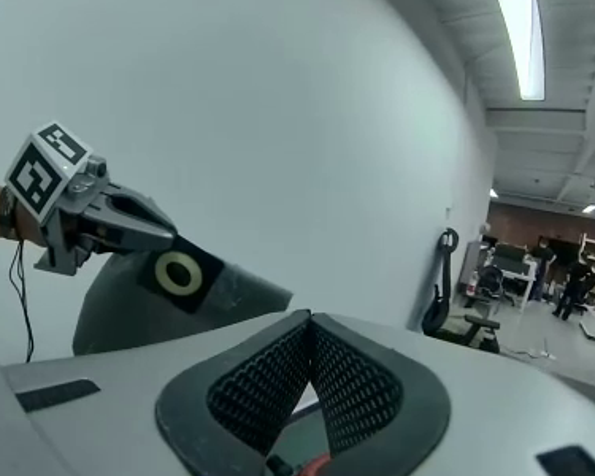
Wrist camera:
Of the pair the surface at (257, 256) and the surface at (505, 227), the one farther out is the surface at (505, 227).
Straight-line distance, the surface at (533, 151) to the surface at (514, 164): 74.9 cm.
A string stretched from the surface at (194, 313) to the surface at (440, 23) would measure 200.1 cm.
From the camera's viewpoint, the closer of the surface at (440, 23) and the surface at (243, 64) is the surface at (243, 64).
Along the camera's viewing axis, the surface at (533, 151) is 250.7 cm out.
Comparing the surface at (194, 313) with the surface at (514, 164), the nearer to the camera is the surface at (194, 313).
